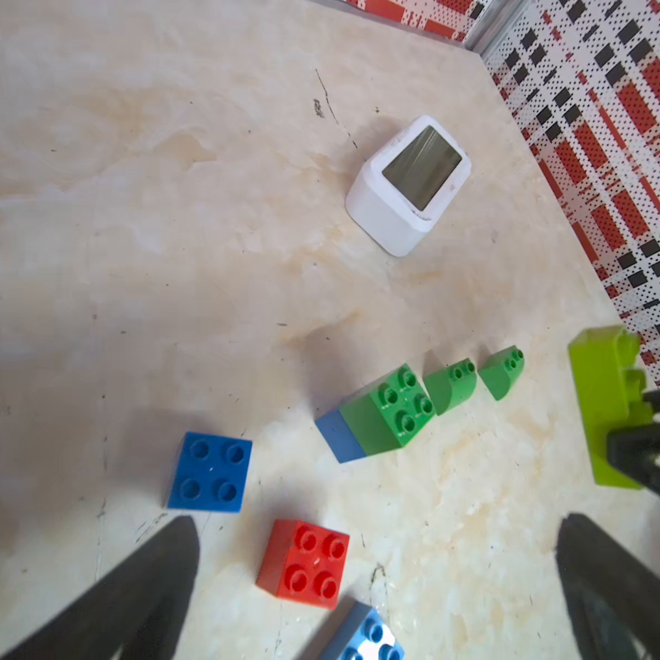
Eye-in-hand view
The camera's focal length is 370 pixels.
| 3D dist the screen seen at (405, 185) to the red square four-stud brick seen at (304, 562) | 26.3 centimeters. |
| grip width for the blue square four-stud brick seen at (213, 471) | 3.2 centimeters. |
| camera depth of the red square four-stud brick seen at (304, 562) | 18.2 centimeters. |
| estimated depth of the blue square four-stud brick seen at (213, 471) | 17.5 centimeters. |
